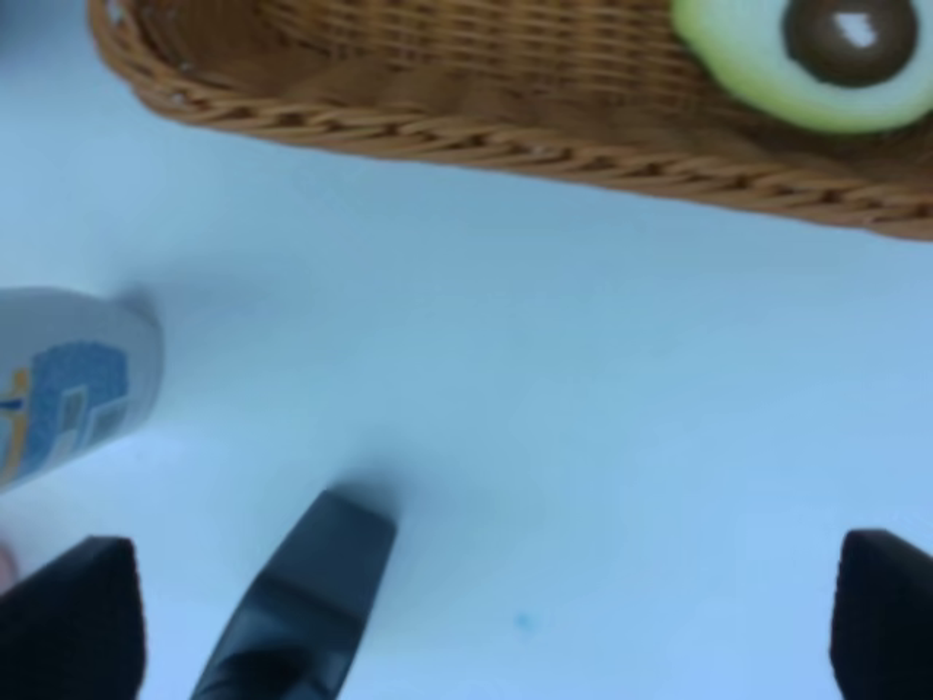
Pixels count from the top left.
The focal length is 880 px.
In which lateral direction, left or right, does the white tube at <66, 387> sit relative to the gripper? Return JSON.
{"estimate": "left"}

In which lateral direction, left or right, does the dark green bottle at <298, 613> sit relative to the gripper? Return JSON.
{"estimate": "left"}

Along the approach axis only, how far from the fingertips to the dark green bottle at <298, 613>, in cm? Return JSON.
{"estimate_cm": 9.6}

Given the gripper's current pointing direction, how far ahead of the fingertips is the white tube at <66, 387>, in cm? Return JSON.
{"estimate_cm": 13.7}

